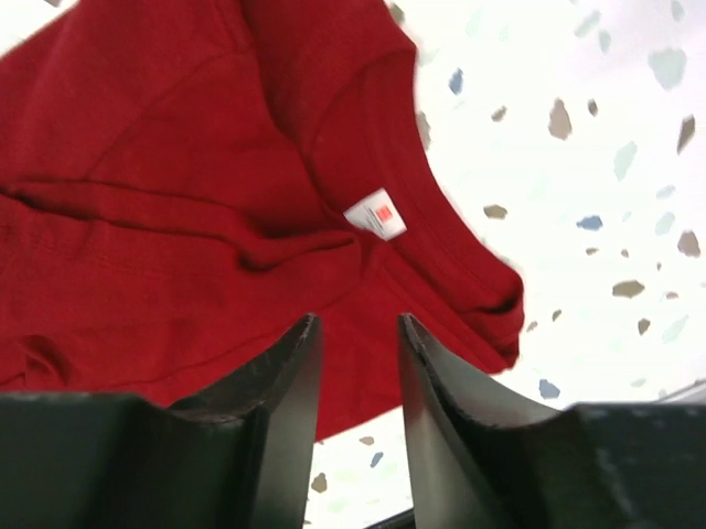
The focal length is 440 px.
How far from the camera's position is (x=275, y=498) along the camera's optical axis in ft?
0.25

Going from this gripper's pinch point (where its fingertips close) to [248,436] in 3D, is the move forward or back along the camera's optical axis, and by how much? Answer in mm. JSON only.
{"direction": "back", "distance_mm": 90}

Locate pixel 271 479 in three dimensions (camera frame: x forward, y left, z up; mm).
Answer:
(73, 15, -35)

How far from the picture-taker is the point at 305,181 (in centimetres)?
22.1

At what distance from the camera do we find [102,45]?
17.6cm

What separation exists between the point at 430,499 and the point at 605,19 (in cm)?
23.0

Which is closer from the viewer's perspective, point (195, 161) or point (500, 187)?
point (195, 161)

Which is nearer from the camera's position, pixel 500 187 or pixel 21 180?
pixel 21 180

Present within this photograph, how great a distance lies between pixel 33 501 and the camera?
0.03m

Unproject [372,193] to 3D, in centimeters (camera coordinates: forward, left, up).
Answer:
(23.0, -0.5, 4.1)

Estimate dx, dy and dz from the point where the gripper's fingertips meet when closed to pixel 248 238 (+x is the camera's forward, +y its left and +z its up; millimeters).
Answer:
(76, 57, 35)

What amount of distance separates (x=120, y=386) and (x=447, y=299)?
0.669 feet

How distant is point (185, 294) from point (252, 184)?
0.07 meters

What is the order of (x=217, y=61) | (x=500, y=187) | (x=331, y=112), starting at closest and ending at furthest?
(x=217, y=61) → (x=331, y=112) → (x=500, y=187)

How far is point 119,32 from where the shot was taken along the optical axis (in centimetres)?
17.5

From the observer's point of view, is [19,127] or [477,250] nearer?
[19,127]

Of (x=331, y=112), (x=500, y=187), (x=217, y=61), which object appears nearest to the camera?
(x=217, y=61)

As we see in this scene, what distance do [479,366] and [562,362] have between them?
6.7 cm

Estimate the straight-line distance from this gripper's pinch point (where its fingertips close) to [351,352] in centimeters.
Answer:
12.2

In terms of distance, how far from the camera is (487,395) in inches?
3.08

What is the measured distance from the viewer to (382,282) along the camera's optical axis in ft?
0.81

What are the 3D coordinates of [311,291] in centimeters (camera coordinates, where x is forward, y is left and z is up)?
(24.6, 2.8, -1.1)

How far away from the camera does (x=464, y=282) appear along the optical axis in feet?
0.83

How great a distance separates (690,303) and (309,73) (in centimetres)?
27.5

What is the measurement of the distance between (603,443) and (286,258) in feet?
0.70

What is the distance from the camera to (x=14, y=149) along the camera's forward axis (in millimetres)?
190

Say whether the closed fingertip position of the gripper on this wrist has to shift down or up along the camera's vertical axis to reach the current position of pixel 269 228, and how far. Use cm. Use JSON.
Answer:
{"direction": "up", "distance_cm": 4.0}
